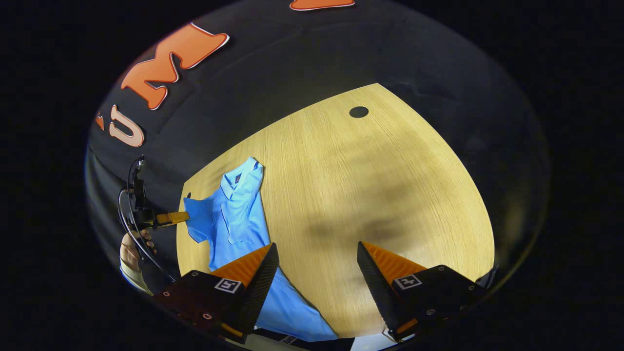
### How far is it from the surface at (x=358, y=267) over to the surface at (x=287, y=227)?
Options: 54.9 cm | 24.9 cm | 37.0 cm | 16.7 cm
16.7 cm

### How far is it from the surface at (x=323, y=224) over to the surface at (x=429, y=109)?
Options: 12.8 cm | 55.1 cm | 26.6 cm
55.1 cm

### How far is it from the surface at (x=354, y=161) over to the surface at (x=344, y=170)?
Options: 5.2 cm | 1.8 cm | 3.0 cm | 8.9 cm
3.0 cm

